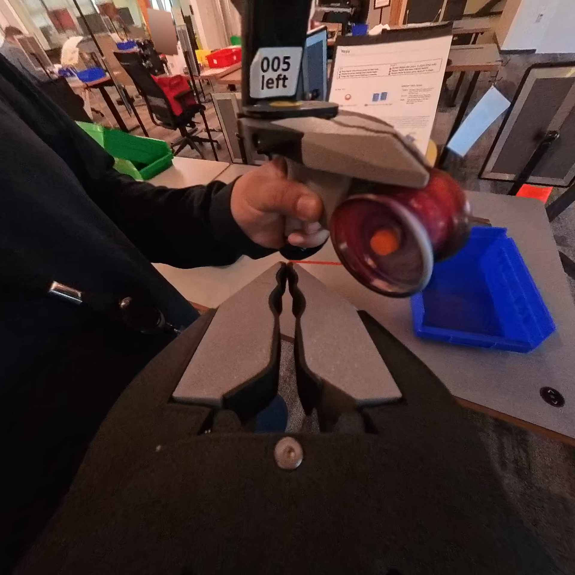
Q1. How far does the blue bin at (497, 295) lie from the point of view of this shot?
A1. The distance between the lens and the blue bin at (497, 295) is 22.3 in.

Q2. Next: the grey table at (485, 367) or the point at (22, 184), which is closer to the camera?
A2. The nearer to the camera, of the grey table at (485, 367) and the point at (22, 184), is the point at (22, 184).

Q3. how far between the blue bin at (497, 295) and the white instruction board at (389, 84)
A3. In the real scene, the blue bin at (497, 295) and the white instruction board at (389, 84) are separated by 24.0 in, point to point.

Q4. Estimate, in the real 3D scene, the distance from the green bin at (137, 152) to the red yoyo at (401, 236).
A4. Measured in 3D, the distance from the green bin at (137, 152) to the red yoyo at (401, 236) is 53.9 in.

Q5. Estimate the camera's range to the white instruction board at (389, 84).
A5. From the viewpoint of this photo, the white instruction board at (389, 84) is 25.4 in away.

